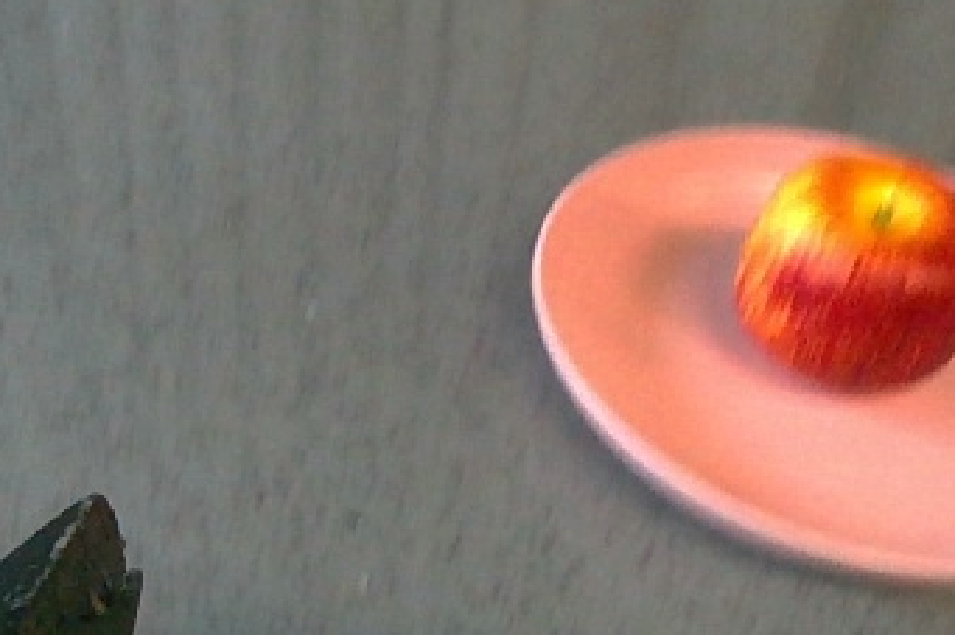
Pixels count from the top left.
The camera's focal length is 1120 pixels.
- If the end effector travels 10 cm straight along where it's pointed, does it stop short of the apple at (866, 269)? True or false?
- true
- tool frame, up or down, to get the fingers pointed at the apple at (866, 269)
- down
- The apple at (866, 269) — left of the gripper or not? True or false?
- false
